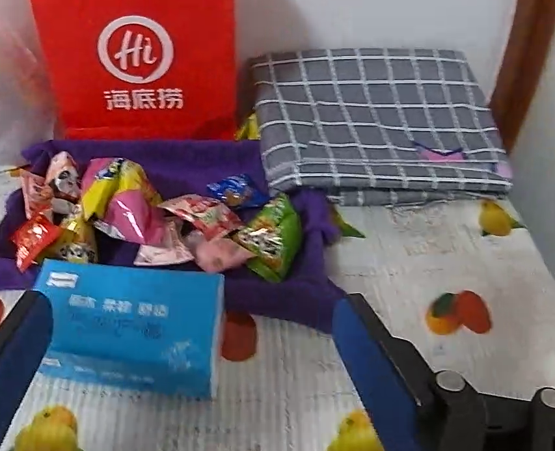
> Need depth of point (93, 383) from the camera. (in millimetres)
289 mm.
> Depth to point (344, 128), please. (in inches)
18.7 in.
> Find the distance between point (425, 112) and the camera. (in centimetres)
51.6 cm.
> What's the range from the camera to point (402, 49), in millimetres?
536 mm.
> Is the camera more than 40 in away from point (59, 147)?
Nope.
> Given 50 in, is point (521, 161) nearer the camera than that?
Yep.
